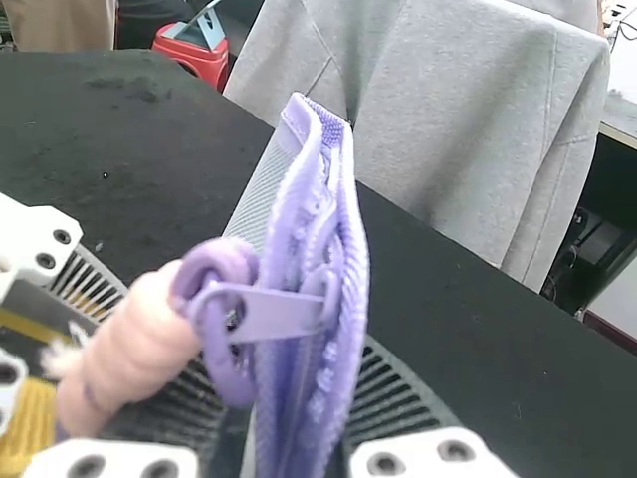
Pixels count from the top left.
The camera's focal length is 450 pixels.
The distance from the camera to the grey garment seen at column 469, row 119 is 60 cm.
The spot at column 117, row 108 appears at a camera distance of 55 cm.
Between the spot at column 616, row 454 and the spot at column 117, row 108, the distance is 60 cm.
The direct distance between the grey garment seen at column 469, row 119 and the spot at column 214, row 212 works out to 37 cm.
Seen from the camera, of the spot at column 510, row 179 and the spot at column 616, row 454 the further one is the spot at column 510, row 179.
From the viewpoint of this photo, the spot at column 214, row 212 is 44 cm away.
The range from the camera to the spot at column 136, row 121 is 54 cm.
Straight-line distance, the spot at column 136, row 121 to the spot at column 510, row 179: 47 cm.
